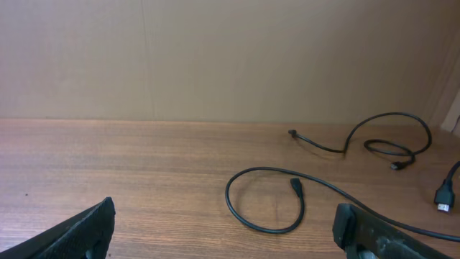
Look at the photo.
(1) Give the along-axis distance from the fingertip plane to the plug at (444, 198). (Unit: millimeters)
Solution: roughly 209 millimetres
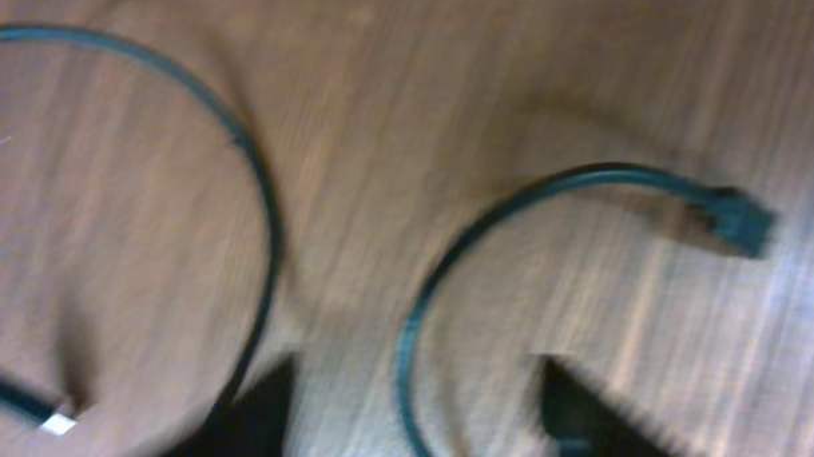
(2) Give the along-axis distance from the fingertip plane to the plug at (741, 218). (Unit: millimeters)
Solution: roughly 46 millimetres
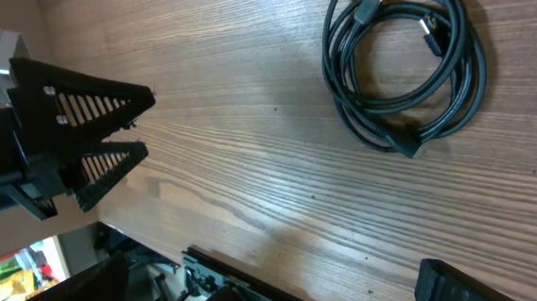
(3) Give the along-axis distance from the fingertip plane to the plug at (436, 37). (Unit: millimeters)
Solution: roughly 173 millimetres
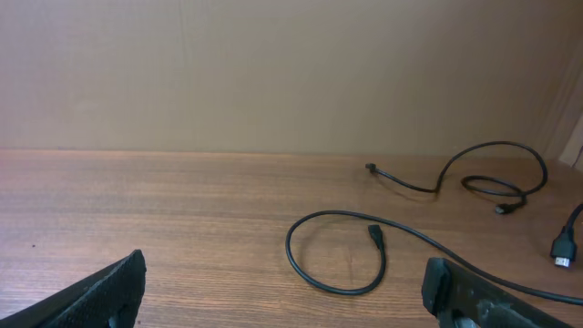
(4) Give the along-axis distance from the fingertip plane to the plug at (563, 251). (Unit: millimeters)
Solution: roughly 208 millimetres
